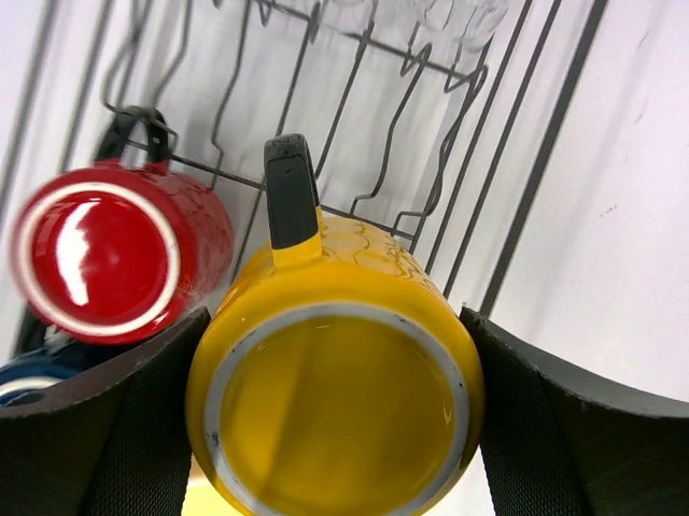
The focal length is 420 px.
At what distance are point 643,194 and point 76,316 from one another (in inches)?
14.58

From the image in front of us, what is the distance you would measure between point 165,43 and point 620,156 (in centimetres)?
32.8

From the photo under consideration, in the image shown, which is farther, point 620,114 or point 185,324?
point 620,114

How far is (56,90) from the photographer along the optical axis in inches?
10.86

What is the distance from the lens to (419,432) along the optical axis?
0.107m

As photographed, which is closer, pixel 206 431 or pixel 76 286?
pixel 206 431

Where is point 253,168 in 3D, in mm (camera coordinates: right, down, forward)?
(-61, -62, 288)

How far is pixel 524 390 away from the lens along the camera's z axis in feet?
0.300

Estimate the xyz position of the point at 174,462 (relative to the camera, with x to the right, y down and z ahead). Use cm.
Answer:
(-4.2, 5.2, 10.5)

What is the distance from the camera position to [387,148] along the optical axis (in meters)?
0.292

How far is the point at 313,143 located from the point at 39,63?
186 millimetres

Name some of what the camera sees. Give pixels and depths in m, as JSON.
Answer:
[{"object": "orange-yellow mug", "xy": [336, 388], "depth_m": 0.105}]

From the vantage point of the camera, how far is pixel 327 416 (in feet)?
0.349

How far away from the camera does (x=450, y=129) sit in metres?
0.293

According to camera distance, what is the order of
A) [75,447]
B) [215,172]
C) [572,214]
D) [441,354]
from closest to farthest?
[75,447] → [441,354] → [215,172] → [572,214]

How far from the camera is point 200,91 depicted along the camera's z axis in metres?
0.281

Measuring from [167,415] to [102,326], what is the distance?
11.1 centimetres

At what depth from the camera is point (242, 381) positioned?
0.105 meters
